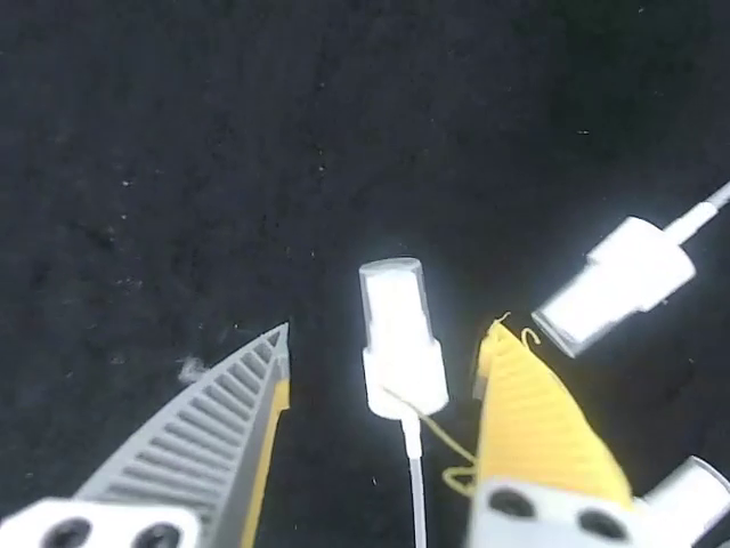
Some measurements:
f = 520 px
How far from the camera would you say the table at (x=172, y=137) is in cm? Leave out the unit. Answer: 14.6
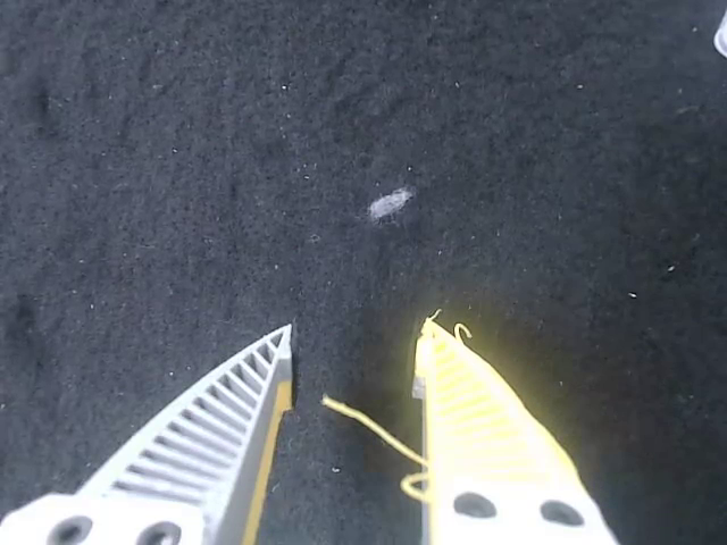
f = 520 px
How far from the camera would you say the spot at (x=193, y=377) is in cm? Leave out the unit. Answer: 15.7
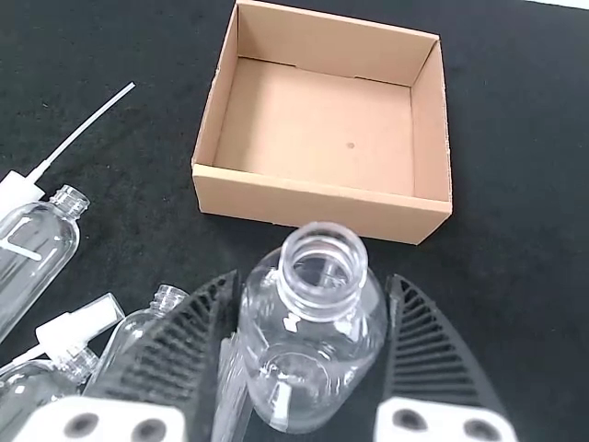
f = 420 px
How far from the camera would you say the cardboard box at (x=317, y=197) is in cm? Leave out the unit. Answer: 23.4
